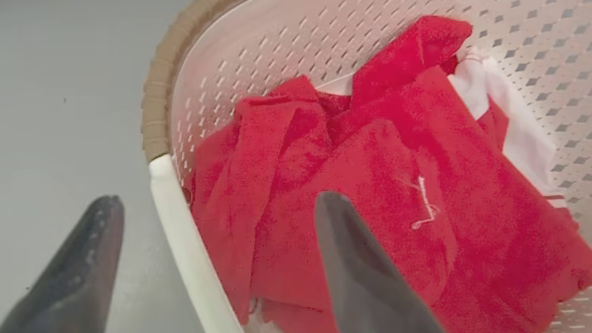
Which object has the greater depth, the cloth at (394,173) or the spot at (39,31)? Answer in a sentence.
The spot at (39,31) lies farther out.
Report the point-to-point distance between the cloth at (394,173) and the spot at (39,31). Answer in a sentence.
They're about 28.3 centimetres apart.
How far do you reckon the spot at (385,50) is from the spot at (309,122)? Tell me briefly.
Roughly 8.6 centimetres in a straight line.
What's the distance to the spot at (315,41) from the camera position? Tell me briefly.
Looks like 31.2 centimetres.
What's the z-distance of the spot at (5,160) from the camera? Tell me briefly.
Depth: 32.8 centimetres.
